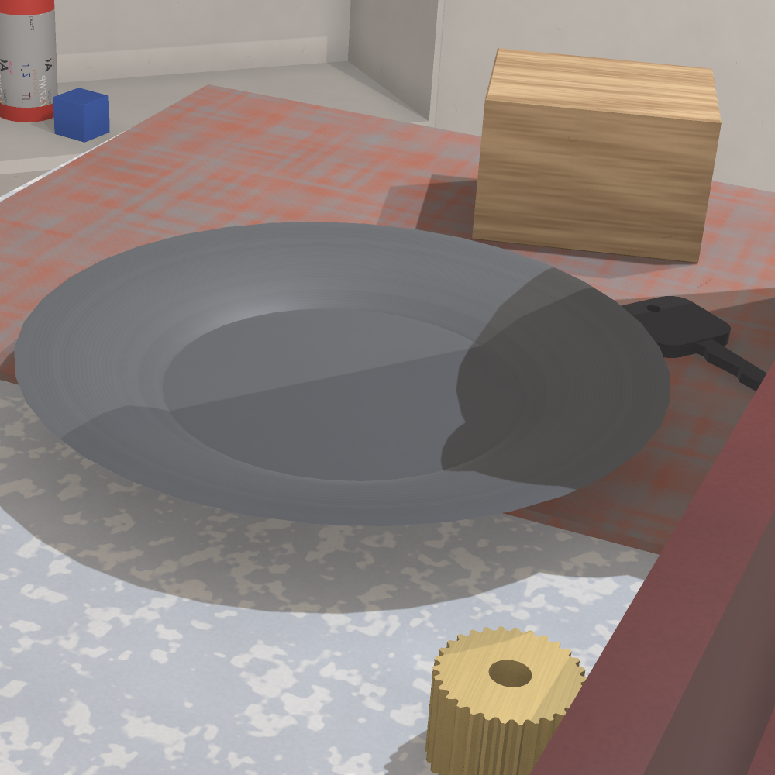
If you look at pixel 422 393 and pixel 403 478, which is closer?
pixel 403 478

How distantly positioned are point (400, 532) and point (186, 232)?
0.162 meters

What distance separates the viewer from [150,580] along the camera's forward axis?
0.322 metres

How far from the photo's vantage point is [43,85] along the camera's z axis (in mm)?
1578

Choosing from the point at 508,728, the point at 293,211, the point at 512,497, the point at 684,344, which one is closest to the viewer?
the point at 508,728

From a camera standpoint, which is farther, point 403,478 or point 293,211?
point 293,211

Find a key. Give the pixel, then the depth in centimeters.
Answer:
(693,335), 42.2 centimeters

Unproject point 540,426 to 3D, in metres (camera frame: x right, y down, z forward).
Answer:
(0.035, 0.009, 0.366)

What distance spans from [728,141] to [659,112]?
3.664ft

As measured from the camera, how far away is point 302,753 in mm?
280

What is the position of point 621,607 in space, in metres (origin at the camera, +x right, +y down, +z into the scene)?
(0.047, 0.044, 0.324)

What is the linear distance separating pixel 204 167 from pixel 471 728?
29.3 centimetres

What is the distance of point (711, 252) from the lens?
0.482 metres

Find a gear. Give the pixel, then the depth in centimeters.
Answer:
(497, 701), 26.7 centimeters

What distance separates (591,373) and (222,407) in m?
0.088

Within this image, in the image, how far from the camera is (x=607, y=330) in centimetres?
40.0

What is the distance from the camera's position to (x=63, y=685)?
29.2 centimetres

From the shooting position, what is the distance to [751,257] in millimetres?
480

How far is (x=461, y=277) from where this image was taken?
427 millimetres
